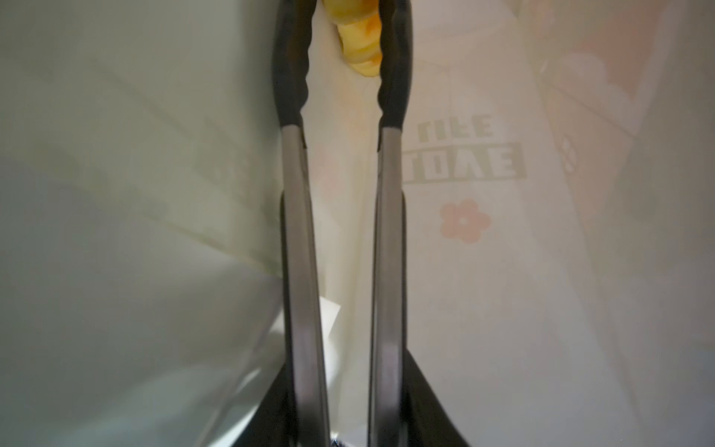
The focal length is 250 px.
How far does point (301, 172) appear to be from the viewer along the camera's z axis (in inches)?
2.84

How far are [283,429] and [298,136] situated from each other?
2.74 inches

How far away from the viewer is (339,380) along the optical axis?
213mm

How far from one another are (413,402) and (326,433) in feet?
0.074

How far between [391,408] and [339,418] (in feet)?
0.615

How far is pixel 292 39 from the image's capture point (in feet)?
0.269

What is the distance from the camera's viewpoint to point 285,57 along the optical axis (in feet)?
0.261

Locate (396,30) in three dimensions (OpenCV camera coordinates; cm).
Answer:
(1.6, -6.1, 8.7)

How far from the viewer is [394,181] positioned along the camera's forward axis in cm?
7.5

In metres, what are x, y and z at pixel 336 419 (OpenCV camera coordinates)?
(-0.012, 0.157, 0.212)

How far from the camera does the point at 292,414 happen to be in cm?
6.1

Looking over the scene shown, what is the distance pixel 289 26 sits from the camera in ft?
0.267

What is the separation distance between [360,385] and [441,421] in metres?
0.186

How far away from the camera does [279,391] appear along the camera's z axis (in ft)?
0.211

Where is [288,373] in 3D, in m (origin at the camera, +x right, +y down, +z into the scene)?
(-0.016, 0.035, 0.062)

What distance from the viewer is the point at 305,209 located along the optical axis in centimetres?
7.1
